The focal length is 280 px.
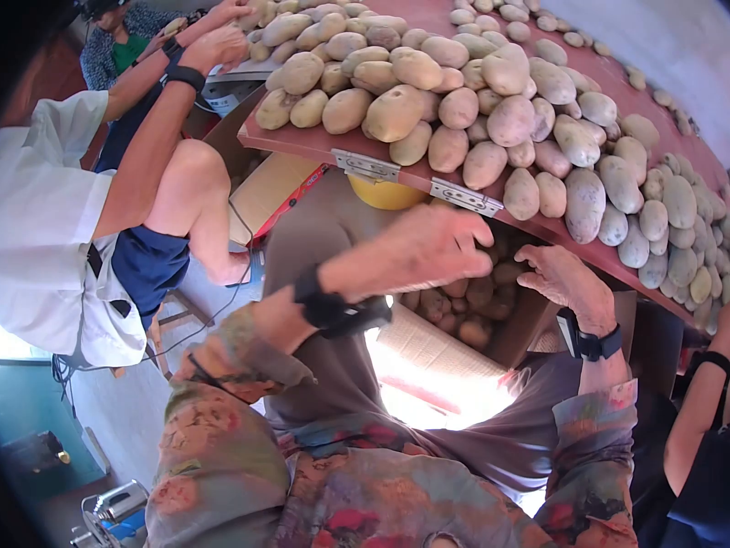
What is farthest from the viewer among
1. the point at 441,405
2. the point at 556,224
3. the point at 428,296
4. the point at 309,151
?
the point at 441,405

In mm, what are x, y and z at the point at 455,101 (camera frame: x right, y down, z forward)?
(107, -219, 292)

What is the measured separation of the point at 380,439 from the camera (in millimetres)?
308

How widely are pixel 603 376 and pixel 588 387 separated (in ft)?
0.081

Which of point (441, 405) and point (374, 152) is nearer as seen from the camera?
point (374, 152)

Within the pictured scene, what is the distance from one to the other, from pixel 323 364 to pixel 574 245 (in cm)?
40.1

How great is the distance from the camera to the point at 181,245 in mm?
383

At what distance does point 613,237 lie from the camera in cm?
28.3

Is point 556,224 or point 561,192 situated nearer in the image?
point 561,192

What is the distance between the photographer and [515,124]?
0.266 metres

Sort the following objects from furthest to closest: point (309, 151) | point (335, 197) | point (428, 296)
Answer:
point (335, 197), point (428, 296), point (309, 151)

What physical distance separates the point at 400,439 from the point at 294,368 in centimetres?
17.0

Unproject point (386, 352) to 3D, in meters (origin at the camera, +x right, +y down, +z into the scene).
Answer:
(0.055, 0.209, 0.730)

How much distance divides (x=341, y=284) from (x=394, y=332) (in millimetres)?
337

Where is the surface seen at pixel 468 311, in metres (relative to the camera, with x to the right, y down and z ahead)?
(0.252, 0.091, 0.652)

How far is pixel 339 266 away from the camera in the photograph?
0.209m

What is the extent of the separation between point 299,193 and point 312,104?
0.450 meters

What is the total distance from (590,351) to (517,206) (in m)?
0.199

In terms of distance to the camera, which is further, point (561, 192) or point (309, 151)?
point (309, 151)

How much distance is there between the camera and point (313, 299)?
21.0 centimetres

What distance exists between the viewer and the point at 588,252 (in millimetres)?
337

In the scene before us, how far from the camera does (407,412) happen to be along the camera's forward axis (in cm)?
65.5

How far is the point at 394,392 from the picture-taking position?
2.258 ft
